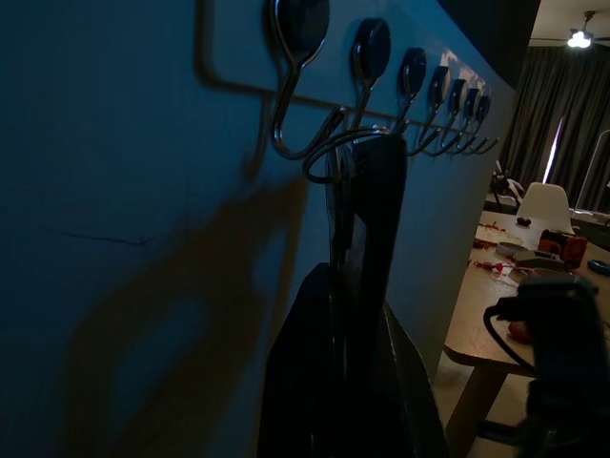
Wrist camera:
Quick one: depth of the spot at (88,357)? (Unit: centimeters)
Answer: 8.1 cm
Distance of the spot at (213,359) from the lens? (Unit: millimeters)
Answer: 116 mm
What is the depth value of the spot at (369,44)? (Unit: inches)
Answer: 4.8 in
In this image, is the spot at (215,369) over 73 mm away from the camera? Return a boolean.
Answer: true
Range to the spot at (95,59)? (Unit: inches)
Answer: 2.6 in
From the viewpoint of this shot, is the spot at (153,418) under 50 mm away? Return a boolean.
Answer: false
